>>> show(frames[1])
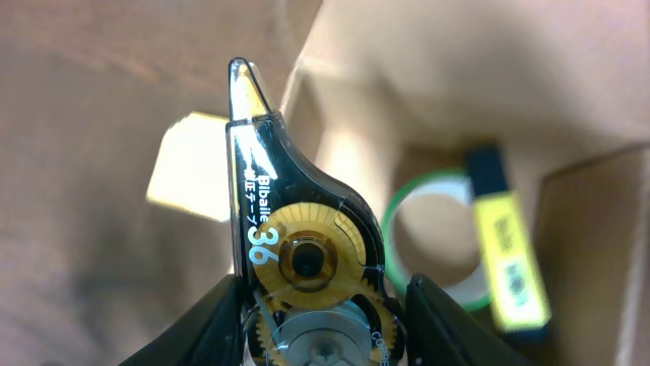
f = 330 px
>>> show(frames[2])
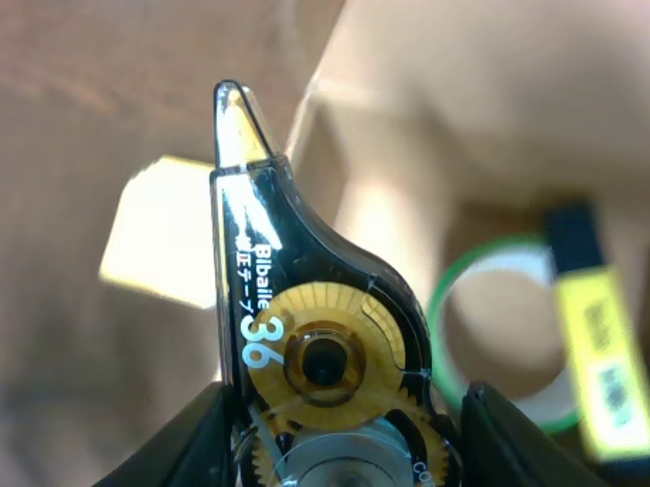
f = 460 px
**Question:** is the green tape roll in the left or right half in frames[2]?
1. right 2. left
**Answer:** 1

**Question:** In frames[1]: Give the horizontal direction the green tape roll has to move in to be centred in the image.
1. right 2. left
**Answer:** 2

